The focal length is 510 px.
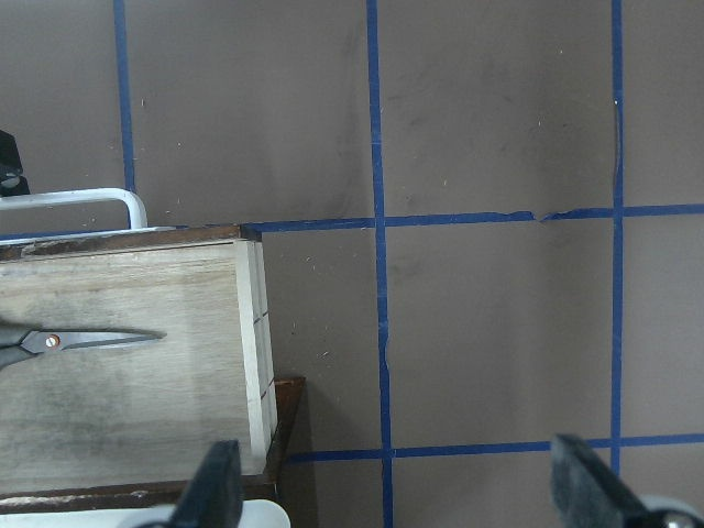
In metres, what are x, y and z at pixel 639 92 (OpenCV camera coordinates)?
(0.281, -0.170, 0.500)

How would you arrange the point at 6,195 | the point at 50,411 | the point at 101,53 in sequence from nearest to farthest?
1. the point at 6,195
2. the point at 50,411
3. the point at 101,53

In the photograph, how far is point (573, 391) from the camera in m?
0.53

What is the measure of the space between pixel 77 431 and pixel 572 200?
485 mm

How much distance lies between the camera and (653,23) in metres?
0.49

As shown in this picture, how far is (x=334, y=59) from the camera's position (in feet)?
1.61

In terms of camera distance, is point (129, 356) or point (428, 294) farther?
point (428, 294)

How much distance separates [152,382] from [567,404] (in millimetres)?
401

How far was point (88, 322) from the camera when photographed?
0.39 m

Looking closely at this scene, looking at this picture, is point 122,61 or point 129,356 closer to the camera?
point 129,356

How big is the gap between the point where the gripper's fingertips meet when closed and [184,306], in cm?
27.2

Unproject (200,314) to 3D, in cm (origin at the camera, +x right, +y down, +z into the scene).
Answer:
(-11.7, 3.7, 39.1)

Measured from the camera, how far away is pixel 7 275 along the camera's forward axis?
38.9 centimetres

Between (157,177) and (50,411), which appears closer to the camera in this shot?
(50,411)

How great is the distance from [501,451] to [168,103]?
483 mm

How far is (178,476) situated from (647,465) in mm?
467

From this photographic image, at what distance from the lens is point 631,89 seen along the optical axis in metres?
0.50

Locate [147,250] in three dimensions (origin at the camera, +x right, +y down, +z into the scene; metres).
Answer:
(-0.140, -0.011, 0.347)

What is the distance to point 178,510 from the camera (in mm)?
112

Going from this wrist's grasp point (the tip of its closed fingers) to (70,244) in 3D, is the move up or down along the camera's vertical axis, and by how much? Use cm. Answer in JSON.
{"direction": "up", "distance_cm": 7.1}

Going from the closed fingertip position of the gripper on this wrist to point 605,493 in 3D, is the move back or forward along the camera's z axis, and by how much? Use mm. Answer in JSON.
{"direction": "back", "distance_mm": 47}

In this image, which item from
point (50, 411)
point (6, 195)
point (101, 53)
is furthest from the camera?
point (101, 53)

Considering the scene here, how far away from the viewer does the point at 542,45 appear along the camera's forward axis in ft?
1.62

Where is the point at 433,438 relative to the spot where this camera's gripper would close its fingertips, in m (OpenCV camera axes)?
(0.071, 0.120, 0.367)

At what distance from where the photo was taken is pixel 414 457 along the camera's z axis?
0.53 m

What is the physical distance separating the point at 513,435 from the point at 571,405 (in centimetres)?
6.7

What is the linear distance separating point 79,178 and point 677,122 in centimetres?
59.1
